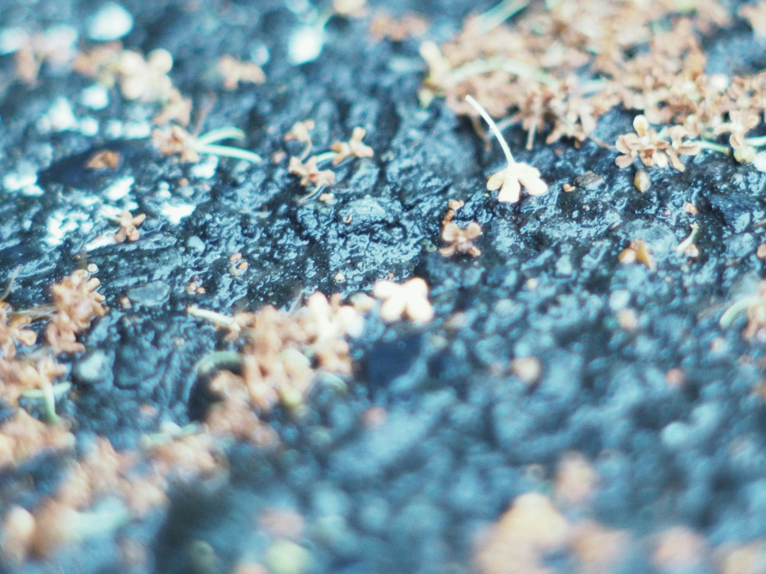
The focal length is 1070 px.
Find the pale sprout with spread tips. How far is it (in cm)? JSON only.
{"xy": [513, 170], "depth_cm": 11.1}
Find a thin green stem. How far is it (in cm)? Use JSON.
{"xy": [492, 127], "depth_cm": 11.5}
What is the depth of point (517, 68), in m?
0.12
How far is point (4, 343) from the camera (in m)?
0.10
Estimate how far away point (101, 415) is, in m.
0.10
